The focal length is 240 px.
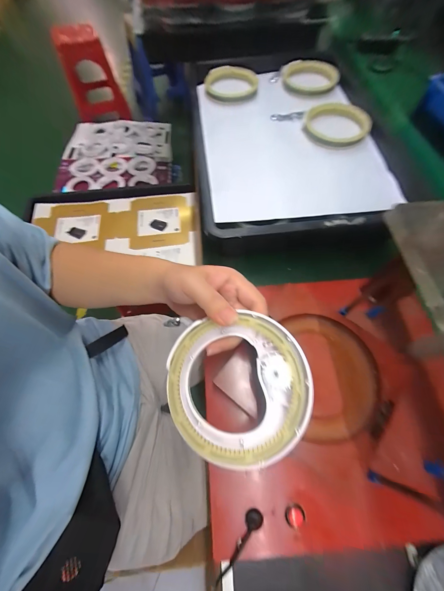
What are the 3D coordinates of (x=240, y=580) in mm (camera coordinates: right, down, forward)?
(20, 300, 250)

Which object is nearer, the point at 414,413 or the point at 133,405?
the point at 414,413

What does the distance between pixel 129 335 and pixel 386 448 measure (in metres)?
0.456

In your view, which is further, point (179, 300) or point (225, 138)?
point (225, 138)

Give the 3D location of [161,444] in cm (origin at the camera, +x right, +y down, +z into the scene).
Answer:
(-11.3, 28.0, 44.5)

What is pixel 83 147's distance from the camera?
4.182 feet

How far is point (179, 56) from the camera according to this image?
0.739m

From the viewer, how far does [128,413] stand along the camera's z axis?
419mm

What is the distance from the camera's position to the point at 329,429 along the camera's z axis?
0.779 feet

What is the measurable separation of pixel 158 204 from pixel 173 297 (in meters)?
0.607

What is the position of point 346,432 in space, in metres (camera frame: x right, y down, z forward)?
(0.123, 0.136, 0.236)

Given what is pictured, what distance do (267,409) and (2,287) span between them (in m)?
0.307

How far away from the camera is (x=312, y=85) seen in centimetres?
54.0

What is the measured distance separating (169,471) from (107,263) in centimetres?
38.3

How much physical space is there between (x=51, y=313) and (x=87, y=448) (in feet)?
0.658

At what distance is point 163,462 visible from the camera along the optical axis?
0.432 meters

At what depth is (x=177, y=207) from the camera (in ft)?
2.512

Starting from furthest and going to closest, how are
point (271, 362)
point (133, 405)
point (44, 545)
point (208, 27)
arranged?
point (208, 27)
point (133, 405)
point (44, 545)
point (271, 362)

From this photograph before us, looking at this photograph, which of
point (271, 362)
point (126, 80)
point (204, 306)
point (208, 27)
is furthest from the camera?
point (126, 80)

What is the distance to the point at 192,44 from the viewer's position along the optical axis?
2.117ft

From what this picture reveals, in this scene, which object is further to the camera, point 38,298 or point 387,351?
point 38,298

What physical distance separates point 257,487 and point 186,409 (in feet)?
0.372

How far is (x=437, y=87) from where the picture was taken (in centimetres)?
55.1
